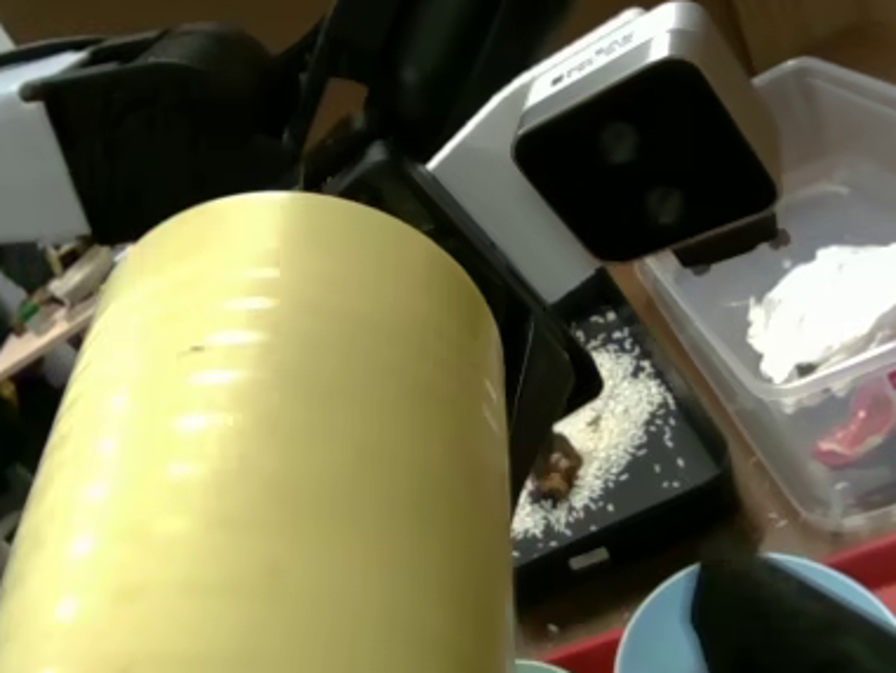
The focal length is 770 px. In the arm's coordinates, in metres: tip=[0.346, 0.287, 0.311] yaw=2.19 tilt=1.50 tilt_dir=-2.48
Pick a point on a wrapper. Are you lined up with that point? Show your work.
Wrapper: pixel (885, 410)
Going straight down, the gripper lands at: (345, 573)
Gap right in the picture ≈ 0.143 m
Gap up in the picture ≈ 0.228 m
Picture right, in the arm's axes = (cos(yaw), sin(yaw)) = (cos(2.19), sin(2.19)) = (-0.580, 0.814)
Picture up, in the arm's axes = (-sin(yaw), cos(yaw)) = (-0.814, -0.580)
Move = gap right * picture right + gap up * picture up = 0.143 * (-0.580, 0.814) + 0.228 * (-0.814, -0.580) = (-0.269, -0.016) m
Goal = tip + move = (0.346, 0.287) + (-0.269, -0.016) = (0.077, 0.271) m
Distance to move = sqrt((-0.269)^2 + (-0.016)^2) = 0.269 m
Lined up (within 0.02 m)? 0.269 >= 0.02, so no
